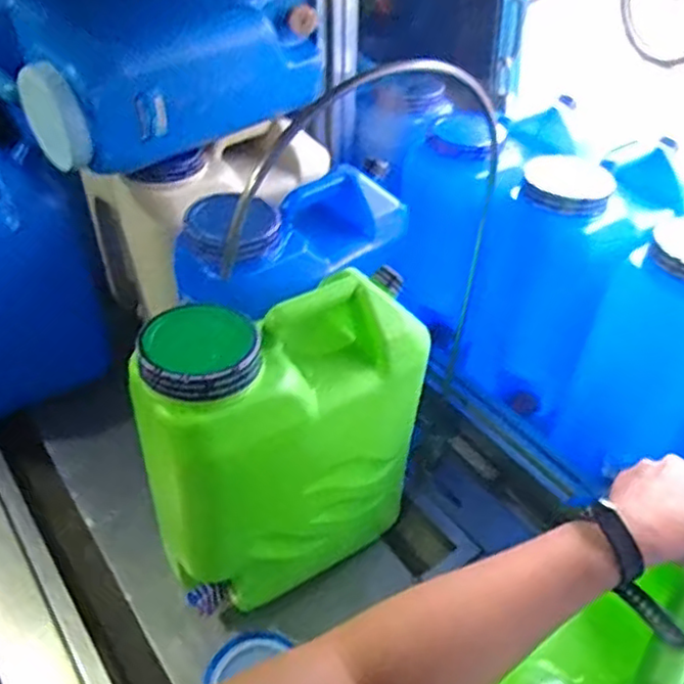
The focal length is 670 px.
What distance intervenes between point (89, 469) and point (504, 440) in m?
0.630

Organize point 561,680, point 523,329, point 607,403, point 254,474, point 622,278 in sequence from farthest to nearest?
point 523,329
point 607,403
point 622,278
point 254,474
point 561,680

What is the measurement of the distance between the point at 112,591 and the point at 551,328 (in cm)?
73.7

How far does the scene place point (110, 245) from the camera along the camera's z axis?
3.857 ft

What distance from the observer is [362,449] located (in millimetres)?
769

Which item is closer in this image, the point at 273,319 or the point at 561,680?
the point at 561,680

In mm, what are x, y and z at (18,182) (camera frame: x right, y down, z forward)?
(-465, -229, 962)

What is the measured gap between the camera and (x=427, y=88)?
1.102m

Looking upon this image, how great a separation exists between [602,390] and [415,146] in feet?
1.548

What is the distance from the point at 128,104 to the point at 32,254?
1.145 ft

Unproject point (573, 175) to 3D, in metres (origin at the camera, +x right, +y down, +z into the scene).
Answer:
(0.316, -0.228, 0.911)

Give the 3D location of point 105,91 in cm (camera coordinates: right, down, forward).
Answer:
(-28.0, -29.7, 79.1)

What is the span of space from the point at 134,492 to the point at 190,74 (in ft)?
1.973

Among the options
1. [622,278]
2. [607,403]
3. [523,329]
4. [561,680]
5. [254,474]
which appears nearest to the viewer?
[561,680]

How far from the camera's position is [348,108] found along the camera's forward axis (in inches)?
42.42

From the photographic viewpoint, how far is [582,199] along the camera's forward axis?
87.0cm

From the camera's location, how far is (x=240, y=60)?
2.866 ft

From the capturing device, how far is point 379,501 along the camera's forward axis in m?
0.884

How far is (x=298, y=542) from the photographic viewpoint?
0.800 metres

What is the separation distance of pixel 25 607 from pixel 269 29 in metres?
0.847

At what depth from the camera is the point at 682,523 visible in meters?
0.452

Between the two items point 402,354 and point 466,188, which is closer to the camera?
point 402,354

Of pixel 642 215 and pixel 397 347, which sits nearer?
pixel 397 347
